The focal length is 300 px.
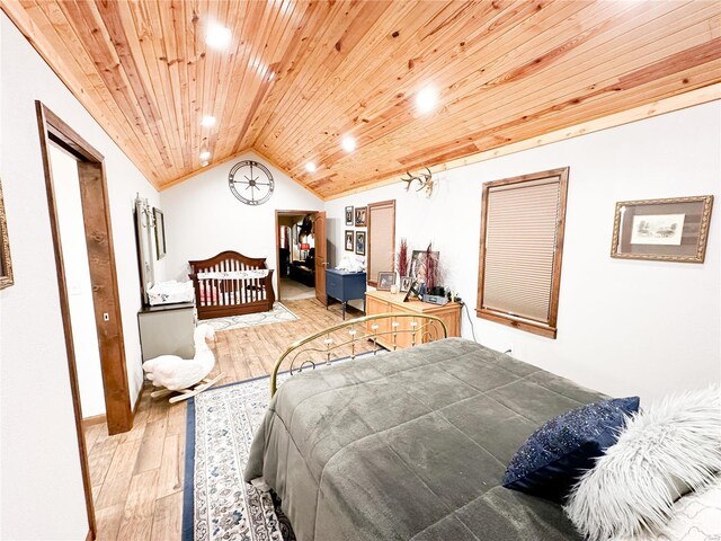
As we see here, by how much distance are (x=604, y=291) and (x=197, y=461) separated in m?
3.22

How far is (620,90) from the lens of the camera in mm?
1985

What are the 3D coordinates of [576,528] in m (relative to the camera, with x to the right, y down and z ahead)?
(0.63, 0.75, 0.87)

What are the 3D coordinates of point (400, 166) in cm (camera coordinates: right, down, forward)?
(57, -148, 427)

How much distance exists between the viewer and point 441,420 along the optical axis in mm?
1362

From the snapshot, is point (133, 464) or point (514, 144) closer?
point (133, 464)

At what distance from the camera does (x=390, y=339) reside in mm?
3865

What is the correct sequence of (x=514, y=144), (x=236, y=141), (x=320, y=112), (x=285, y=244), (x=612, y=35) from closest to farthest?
(x=612, y=35)
(x=514, y=144)
(x=320, y=112)
(x=236, y=141)
(x=285, y=244)

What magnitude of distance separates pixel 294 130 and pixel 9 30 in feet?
11.0

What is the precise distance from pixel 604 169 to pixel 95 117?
12.1 ft

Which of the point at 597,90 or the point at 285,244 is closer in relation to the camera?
the point at 597,90

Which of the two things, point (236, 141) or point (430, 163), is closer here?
point (430, 163)

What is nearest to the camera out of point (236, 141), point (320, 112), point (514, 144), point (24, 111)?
point (24, 111)

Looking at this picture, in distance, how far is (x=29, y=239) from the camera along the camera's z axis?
116 centimetres

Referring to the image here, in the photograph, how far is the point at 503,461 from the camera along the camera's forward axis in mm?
1131

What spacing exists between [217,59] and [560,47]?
227 cm

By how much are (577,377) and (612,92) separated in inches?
84.3

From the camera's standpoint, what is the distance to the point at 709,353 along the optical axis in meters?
1.84

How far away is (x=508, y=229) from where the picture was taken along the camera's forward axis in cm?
299

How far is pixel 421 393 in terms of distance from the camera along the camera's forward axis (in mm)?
1585

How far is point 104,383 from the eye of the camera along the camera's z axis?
2299 mm

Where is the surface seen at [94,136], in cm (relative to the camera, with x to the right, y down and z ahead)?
(-184, -92, 208)

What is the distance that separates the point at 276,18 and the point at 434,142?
1.97m
